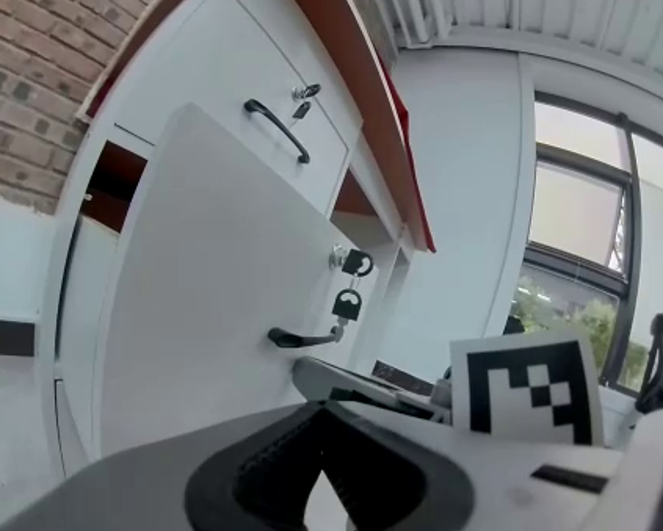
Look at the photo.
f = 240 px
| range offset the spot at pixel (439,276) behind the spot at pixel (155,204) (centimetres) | 122 |
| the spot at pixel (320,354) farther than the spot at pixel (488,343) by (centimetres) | 11 |
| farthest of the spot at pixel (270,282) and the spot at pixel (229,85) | spot at pixel (229,85) |
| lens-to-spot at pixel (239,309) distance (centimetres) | 13 |
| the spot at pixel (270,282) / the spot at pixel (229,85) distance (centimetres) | 20 |
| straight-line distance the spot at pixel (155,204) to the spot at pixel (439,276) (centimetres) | 141 |
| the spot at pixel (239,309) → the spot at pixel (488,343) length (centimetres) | 14 |
